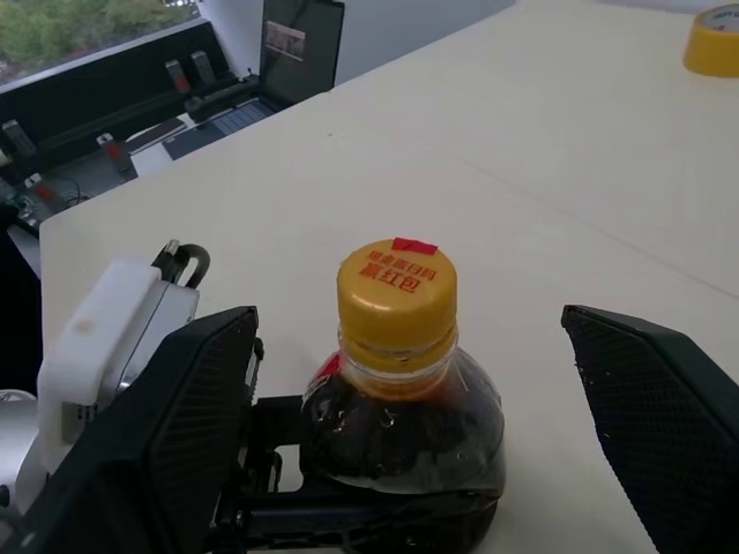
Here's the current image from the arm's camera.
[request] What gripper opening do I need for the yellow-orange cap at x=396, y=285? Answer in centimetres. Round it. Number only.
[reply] 3
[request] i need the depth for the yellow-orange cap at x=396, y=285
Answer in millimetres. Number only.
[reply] 99
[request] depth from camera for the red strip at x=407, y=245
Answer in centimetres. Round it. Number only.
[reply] 11
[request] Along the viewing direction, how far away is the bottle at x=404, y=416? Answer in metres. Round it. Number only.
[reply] 0.12
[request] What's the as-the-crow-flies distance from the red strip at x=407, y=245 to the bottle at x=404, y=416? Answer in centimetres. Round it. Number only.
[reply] 4
